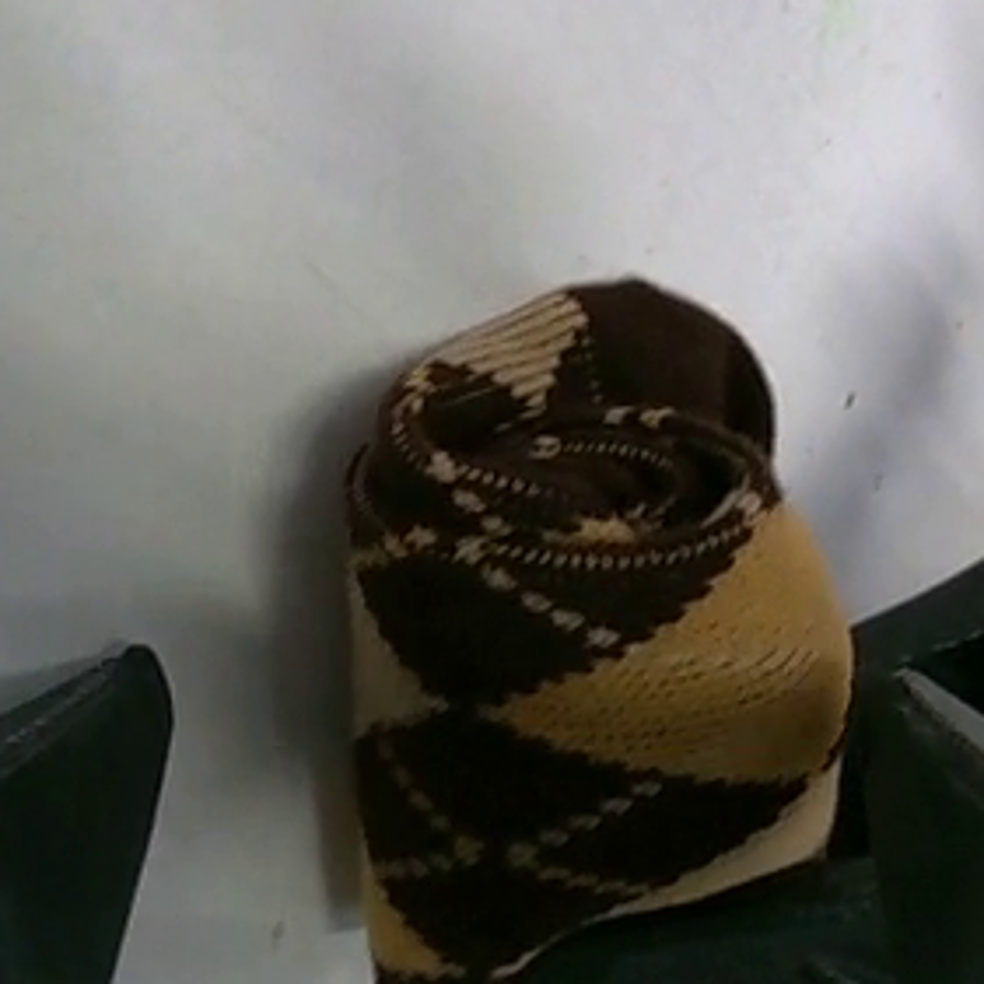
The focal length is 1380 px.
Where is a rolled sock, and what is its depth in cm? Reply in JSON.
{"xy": [583, 646], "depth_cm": 14.1}
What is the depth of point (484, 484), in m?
0.147
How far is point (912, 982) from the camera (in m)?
0.127
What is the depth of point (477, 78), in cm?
16.3
